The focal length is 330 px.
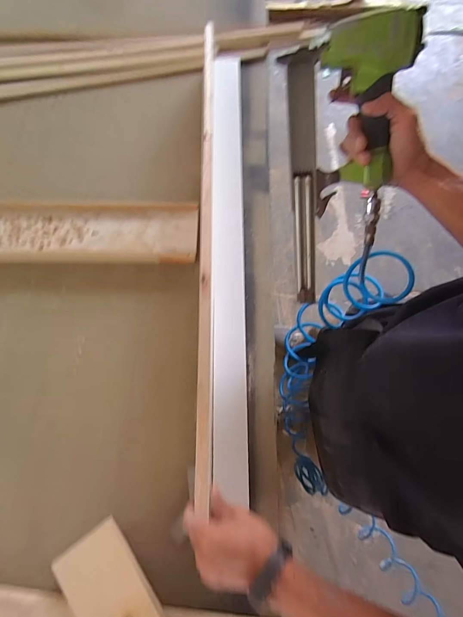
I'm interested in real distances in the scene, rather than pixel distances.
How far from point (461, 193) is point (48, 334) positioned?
2.160 ft

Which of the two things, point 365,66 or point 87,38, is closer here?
point 365,66

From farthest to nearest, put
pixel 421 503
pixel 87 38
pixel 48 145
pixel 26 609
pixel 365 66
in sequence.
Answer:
pixel 48 145 → pixel 87 38 → pixel 26 609 → pixel 365 66 → pixel 421 503

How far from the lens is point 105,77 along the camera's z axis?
757 mm

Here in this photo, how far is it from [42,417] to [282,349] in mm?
950

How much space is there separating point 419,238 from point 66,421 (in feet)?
5.267

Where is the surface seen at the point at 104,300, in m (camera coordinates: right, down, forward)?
(-0.226, -0.014, 0.594)

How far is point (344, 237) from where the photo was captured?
1.546 metres

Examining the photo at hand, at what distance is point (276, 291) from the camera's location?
4.760 feet

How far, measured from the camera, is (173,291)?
2.021ft

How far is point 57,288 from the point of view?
23.49 inches

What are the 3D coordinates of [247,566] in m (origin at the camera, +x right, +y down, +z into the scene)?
(0.018, 0.287, 0.370)

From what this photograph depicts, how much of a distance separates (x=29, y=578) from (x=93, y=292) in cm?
43.5

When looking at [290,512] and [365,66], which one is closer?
[365,66]

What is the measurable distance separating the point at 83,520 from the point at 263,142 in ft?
2.486

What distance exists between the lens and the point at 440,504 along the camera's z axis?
277 millimetres

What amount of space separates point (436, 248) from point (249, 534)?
155.4cm

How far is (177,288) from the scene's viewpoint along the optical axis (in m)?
0.616

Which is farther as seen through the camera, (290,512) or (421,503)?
(290,512)

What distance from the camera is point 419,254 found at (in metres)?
1.544

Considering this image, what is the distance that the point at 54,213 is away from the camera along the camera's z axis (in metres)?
0.633

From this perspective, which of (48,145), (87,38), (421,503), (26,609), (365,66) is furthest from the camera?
(48,145)

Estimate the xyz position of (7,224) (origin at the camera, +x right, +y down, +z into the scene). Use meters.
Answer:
(-0.424, -0.159, 0.629)
